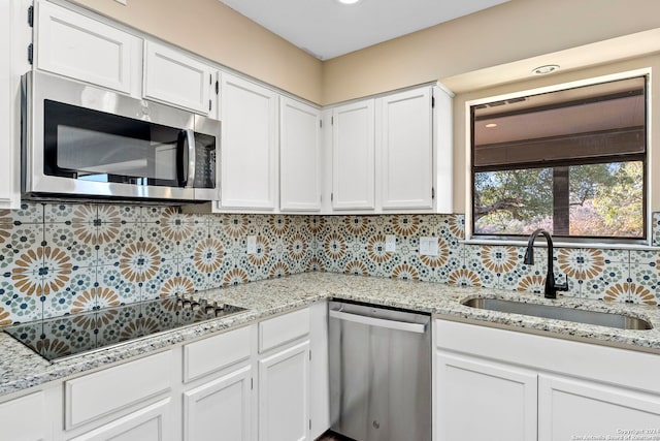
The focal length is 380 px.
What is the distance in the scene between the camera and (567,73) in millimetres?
2111

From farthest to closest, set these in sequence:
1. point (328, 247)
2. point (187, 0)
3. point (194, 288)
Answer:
1. point (328, 247)
2. point (194, 288)
3. point (187, 0)

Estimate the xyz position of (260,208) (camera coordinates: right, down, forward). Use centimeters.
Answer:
(-41, -7, 219)

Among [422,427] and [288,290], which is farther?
[288,290]

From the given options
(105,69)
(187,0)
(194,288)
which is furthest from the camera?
(194,288)

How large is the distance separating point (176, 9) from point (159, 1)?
88mm

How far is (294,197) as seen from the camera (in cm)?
245

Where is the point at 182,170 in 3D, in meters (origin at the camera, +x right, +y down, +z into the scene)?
(-0.67, -0.22, 1.69)

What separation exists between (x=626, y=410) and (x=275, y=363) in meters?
1.46

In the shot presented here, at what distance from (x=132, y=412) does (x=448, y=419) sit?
1407mm

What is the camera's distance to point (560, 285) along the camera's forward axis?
6.59ft

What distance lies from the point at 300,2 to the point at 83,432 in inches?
82.7

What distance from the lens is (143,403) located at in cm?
133

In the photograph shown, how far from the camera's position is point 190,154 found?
1.70m

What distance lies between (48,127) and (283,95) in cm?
137

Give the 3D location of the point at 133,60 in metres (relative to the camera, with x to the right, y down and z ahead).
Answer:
(-0.84, -0.68, 1.61)

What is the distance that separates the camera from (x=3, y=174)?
1.23m

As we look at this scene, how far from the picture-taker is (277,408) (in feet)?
6.16

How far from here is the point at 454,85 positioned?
2.30 metres

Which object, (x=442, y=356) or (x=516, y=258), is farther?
(x=516, y=258)

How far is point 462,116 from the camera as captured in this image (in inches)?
95.3

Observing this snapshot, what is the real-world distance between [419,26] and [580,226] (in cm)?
149

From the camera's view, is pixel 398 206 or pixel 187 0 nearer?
pixel 187 0
